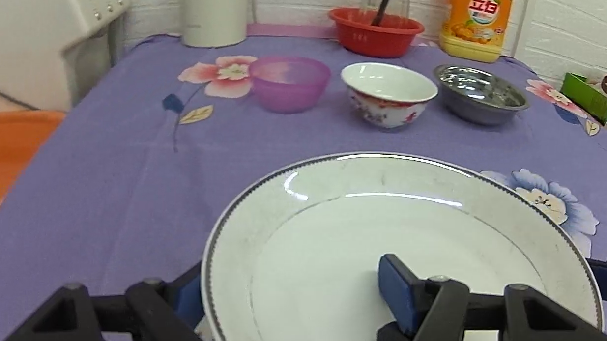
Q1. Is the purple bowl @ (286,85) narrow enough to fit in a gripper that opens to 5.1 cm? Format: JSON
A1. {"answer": false}

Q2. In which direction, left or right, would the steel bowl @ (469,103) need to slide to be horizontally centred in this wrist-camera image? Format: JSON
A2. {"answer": "left"}

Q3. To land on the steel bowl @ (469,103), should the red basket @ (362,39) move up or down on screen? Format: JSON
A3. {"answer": "down"}

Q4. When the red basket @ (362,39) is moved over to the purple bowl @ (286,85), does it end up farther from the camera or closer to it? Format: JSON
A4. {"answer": "closer"}

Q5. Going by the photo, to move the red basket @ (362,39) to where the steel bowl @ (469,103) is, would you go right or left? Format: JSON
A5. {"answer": "right"}

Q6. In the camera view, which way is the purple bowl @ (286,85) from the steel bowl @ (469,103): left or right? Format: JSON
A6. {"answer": "left"}

